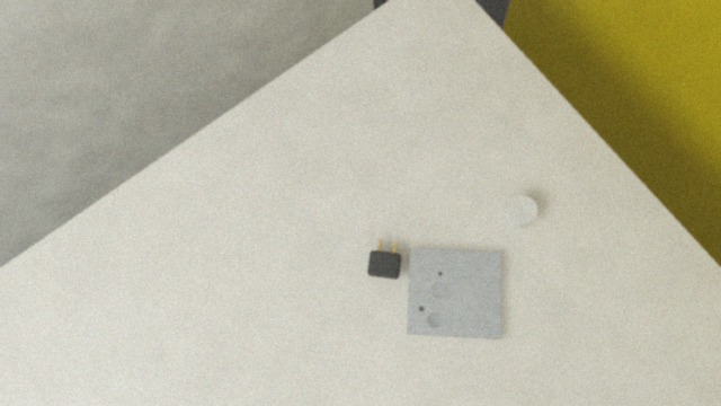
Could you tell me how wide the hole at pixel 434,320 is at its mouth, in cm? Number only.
1.8
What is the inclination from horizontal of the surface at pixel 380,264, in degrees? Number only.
0
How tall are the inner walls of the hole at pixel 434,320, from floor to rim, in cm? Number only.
0.6
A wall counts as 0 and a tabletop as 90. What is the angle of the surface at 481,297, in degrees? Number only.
90
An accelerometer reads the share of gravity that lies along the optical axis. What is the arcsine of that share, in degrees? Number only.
74
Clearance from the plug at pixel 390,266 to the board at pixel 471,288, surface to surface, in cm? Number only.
1.0
